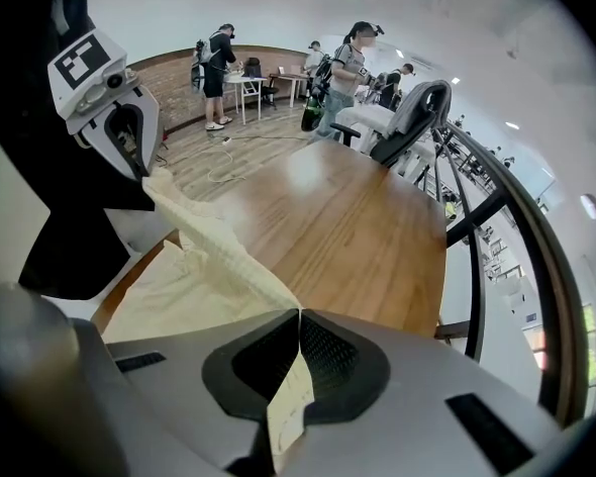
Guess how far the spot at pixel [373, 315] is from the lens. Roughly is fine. 25 centimeters
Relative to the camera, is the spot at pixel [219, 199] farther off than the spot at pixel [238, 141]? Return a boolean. false
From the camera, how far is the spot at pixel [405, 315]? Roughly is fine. 25 centimeters
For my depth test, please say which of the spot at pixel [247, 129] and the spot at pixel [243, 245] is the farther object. the spot at pixel [247, 129]
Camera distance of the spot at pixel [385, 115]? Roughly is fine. 113 centimeters
